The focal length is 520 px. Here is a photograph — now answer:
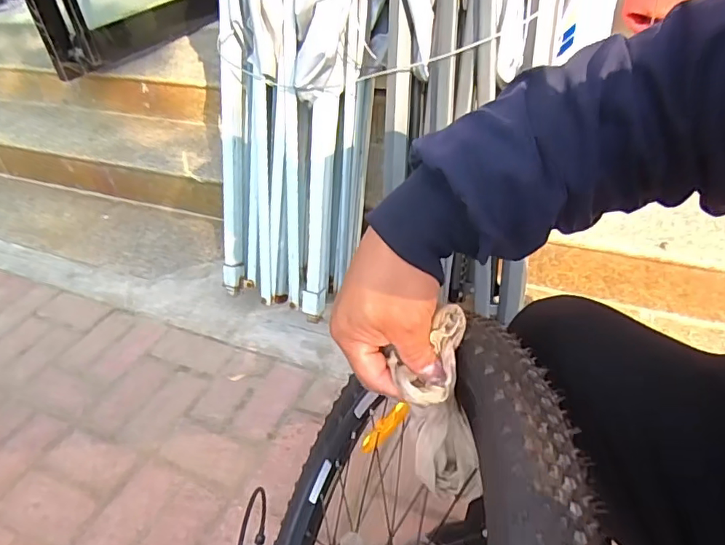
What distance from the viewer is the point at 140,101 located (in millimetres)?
1692

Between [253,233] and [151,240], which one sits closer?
[253,233]

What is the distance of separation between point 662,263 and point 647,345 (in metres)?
0.665

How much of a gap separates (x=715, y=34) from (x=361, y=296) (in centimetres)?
26.1

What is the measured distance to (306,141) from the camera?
1014mm

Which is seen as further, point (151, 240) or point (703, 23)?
point (151, 240)

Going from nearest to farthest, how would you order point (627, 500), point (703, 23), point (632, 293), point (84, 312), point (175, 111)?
point (703, 23)
point (627, 500)
point (632, 293)
point (84, 312)
point (175, 111)

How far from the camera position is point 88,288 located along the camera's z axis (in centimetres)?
133.4

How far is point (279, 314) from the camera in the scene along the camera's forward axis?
122.4 cm

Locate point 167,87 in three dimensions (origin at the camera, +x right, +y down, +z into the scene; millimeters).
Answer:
(-611, -579, 1631)

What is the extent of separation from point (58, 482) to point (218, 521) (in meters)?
0.317

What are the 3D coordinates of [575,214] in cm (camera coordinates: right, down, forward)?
(15.3, -4.2, 37.4)

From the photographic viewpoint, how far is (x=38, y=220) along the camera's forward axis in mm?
1582

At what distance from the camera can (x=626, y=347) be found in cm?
47.4

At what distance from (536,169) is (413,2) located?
1.973 feet

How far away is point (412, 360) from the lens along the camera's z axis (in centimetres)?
38.4

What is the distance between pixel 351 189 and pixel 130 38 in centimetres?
131.4

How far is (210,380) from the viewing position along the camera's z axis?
1102 millimetres

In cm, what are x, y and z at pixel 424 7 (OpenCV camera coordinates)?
(9.8, -42.0, 82.6)

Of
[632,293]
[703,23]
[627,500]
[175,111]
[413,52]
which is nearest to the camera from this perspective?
[703,23]

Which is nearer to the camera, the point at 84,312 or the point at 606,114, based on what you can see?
the point at 606,114

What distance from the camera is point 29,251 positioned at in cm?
147.6

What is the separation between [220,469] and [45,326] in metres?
0.635
